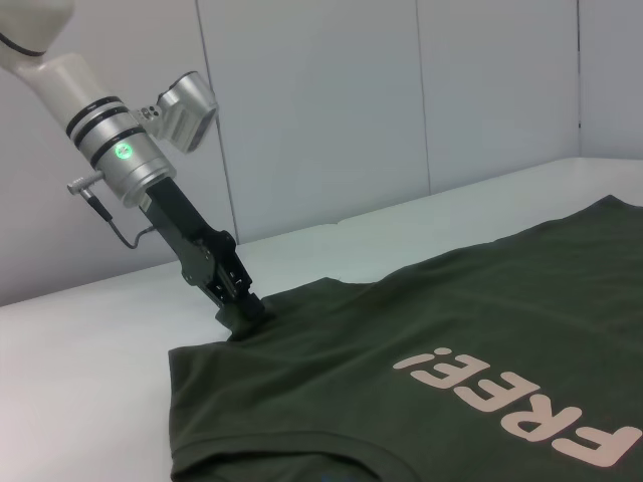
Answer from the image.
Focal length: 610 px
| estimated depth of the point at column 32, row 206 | 81 cm |
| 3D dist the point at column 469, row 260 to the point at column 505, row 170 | 57 cm |
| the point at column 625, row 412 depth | 37 cm |
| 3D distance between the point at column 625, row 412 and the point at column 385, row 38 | 79 cm |
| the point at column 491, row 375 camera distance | 44 cm |
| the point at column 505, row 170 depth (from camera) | 121 cm |
